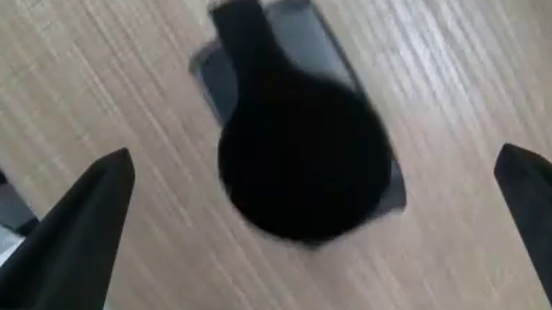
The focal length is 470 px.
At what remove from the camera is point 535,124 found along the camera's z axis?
18.9 centimetres

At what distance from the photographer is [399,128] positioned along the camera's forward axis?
0.191 m

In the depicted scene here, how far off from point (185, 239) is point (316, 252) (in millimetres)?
58

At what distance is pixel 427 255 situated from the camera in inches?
7.90

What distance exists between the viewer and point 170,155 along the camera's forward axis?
0.195 meters

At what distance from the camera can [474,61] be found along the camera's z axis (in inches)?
7.29

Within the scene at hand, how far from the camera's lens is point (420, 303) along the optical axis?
20.5 cm

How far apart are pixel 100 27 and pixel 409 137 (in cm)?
13.1

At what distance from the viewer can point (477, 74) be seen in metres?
0.186

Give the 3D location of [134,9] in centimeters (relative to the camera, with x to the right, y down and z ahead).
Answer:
(-5.5, -5.7, 18.5)

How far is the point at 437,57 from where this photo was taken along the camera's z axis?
7.31 inches

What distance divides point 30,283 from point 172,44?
12.6cm

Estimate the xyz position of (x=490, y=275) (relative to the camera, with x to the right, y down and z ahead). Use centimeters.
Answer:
(9.5, 5.3, 20.1)

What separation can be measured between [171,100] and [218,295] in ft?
0.291

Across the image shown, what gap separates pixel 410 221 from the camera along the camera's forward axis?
198 mm

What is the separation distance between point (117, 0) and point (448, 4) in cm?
12.8

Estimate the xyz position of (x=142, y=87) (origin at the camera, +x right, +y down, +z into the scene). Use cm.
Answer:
(-5.4, -2.7, 19.1)
